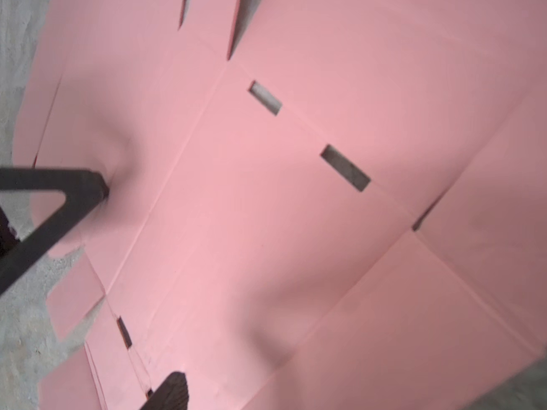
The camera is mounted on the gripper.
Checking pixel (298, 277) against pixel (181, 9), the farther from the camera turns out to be pixel (181, 9).
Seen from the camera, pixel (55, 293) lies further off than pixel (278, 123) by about 98 millimeters.
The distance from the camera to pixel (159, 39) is 155 millimeters.
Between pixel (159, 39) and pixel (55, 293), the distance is 191 millimeters.
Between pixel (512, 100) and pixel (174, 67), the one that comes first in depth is pixel (512, 100).
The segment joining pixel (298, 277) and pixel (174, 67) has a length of 117 millimeters.
